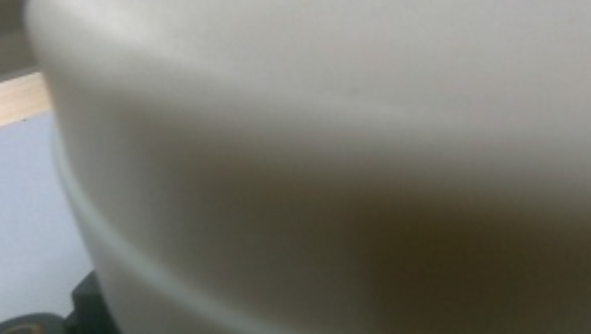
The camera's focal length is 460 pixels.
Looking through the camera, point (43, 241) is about 7.0 inches away.
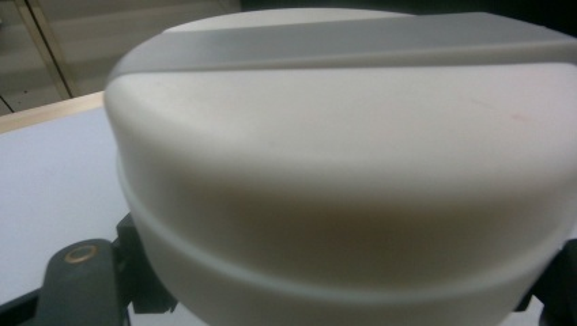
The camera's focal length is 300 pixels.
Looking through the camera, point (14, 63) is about 41.6 inches away.
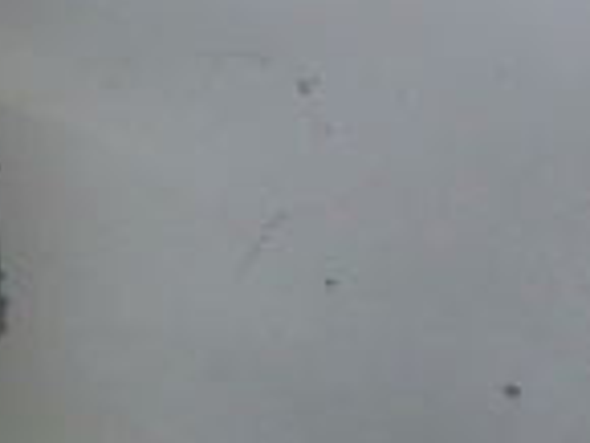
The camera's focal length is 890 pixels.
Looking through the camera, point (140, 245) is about 8.3 inches away.
